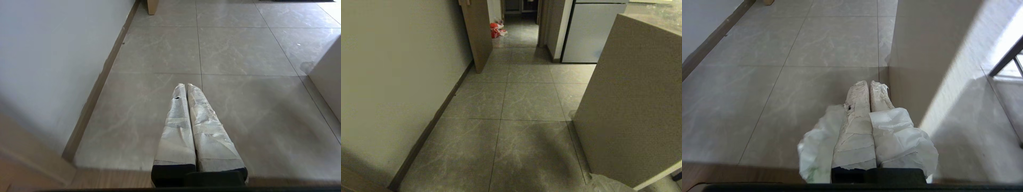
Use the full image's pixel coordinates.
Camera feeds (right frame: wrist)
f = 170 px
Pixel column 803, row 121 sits 85.7 cm from the camera.
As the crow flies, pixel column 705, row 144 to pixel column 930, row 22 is 103.7 cm.
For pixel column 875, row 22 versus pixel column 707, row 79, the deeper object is pixel column 875, row 22.
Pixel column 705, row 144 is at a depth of 80.7 cm.
